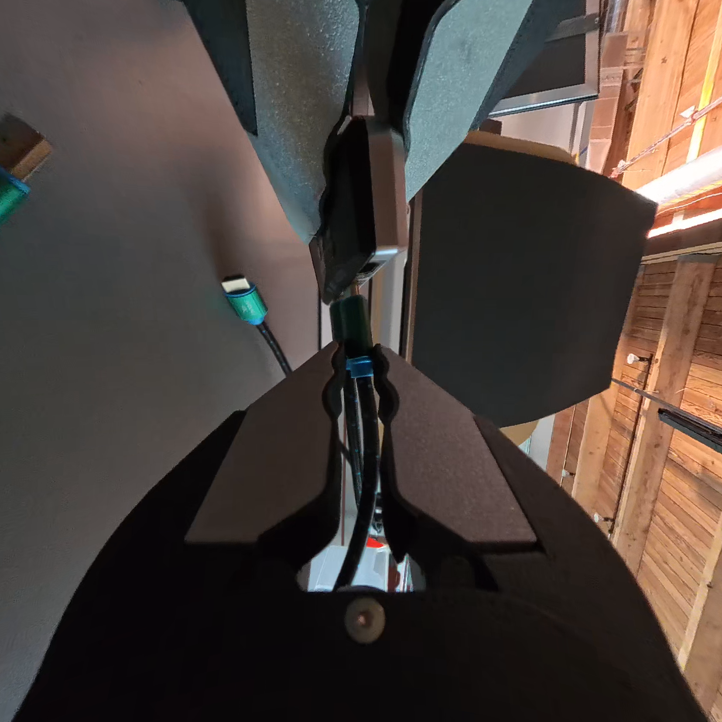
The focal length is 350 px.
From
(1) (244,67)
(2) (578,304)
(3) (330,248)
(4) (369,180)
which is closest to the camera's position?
(1) (244,67)

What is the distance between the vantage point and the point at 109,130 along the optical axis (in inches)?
5.42

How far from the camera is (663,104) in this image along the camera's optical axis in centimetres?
416.4

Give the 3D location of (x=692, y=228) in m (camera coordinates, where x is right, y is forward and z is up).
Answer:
(2.416, 2.602, 0.954)

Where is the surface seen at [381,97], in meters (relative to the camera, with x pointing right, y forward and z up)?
(0.007, 0.115, 0.082)

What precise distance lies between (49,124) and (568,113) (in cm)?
654.2

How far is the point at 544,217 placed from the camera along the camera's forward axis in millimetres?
378

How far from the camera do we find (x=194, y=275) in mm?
190

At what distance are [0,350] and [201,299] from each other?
3.82 inches

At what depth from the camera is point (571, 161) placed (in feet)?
1.234

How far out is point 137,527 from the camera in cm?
6.5

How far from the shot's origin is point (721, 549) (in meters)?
2.638

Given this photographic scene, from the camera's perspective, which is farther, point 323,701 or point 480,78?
point 480,78

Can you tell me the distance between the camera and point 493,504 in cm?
6.9

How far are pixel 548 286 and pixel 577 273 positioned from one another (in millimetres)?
59

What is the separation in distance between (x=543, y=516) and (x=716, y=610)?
4363mm
